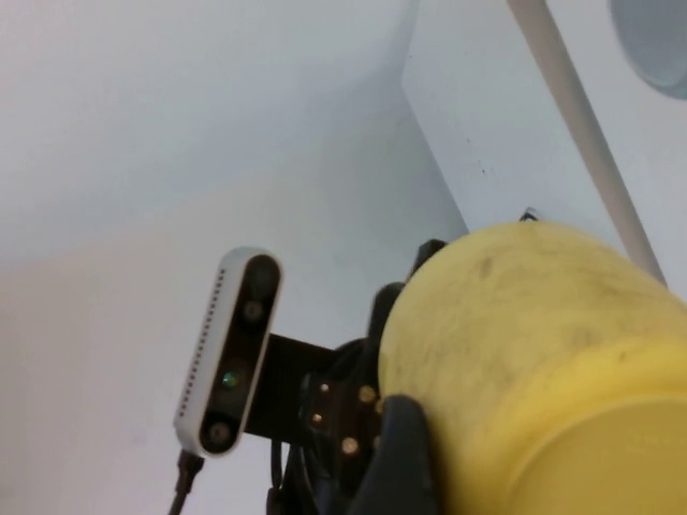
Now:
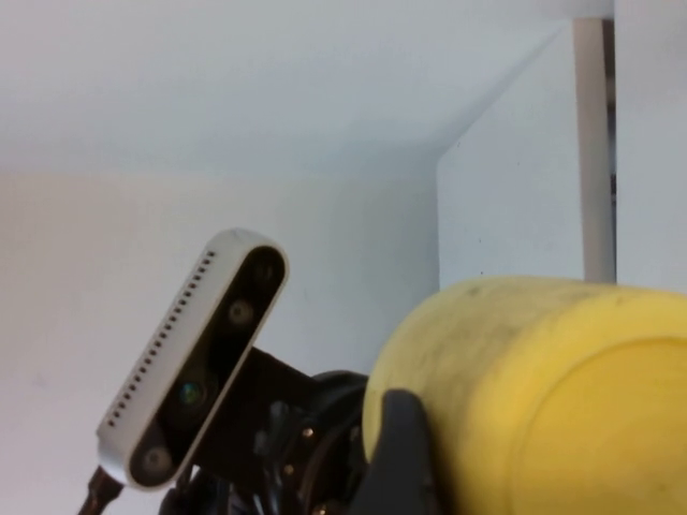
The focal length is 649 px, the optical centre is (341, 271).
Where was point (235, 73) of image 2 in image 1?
[175, 99]
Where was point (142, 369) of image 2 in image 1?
moved
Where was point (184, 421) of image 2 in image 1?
moved
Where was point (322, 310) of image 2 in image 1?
[362, 277]
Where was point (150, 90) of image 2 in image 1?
[109, 150]
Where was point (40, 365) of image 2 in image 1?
[134, 435]
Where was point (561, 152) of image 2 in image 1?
[509, 31]
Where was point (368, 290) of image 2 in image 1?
[396, 240]
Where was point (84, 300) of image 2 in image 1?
[146, 362]
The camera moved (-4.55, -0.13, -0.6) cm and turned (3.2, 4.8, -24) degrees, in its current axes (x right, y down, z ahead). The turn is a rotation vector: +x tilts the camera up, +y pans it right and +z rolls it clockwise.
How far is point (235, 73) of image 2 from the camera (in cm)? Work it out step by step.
Match in image 1: (175, 99)
Lens distortion: small
Corrected for the turn = (175, 99) rotated by (-3.2, -4.8, 24) degrees = (199, 69)
Shift in x = 199 − 235 = -36 px
Pixels from centre = 199 − 341 = -142 px
Depth = (focal length × move right − pixels from centre × move ahead) / shift = (649 × (-4.55) − (-142) × (-0.6)) / (-36) = (-2952.95 − 85.2) / (-36) = -3038.15 / (-36) = 84.4 cm
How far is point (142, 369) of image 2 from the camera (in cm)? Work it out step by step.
Match in image 1: it moved, so can't triangulate
Depth by eye ≈ 20.4 cm
